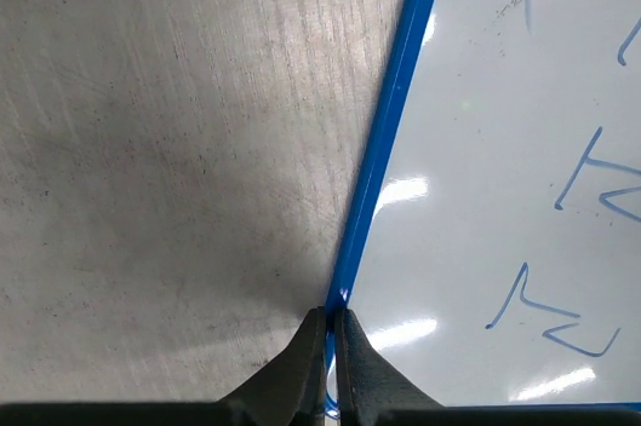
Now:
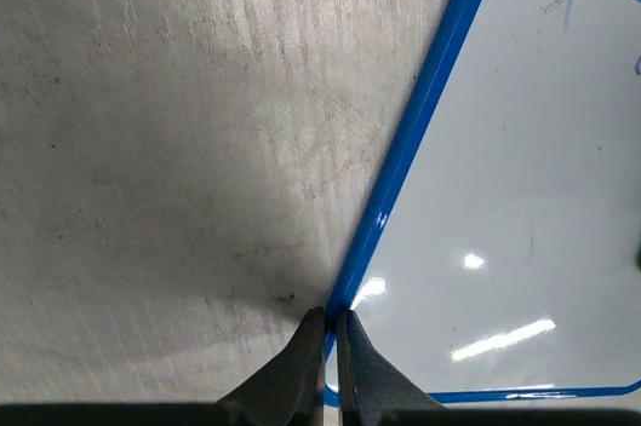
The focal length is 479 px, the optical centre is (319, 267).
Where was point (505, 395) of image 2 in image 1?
out of view
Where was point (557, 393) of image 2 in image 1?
out of view
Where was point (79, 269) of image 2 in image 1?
[72, 341]
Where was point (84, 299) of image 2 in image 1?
[77, 366]
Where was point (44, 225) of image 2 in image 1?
[41, 306]
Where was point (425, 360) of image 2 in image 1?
hidden
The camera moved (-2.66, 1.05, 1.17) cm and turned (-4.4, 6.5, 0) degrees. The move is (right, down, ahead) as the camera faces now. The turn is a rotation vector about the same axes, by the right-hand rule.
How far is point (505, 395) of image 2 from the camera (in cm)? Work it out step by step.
In image 1: out of view, so can't triangulate
Depth ≈ 21.3 cm
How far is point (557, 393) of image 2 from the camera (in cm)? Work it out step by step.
In image 1: out of view, so can't triangulate
Depth ≈ 22.8 cm
